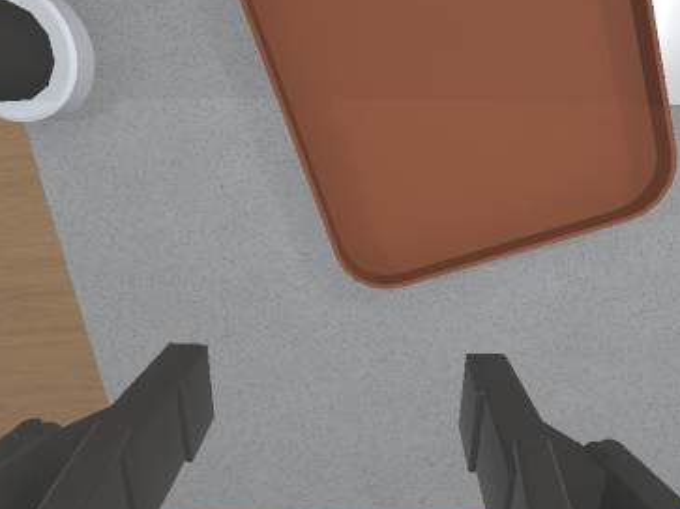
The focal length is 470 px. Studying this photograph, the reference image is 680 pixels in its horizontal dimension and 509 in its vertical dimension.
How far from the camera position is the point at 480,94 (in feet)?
1.00

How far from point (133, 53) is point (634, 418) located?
473mm

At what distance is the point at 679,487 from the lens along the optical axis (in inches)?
15.57

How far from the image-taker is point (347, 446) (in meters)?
0.42

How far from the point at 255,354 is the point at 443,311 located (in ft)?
0.51

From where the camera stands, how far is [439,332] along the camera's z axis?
0.37 meters

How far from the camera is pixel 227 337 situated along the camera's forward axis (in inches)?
15.53

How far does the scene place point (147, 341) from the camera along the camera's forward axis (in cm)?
40.4

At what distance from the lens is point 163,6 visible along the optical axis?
0.32 meters

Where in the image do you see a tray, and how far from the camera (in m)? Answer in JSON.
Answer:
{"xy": [458, 57], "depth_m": 0.300}

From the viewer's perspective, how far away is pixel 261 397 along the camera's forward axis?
0.41m

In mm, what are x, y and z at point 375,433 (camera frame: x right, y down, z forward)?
(31, 152, 410)

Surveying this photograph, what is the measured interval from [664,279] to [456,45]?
23.2 centimetres

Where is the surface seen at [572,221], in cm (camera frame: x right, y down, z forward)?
(16.7, -2.3, 32.7)
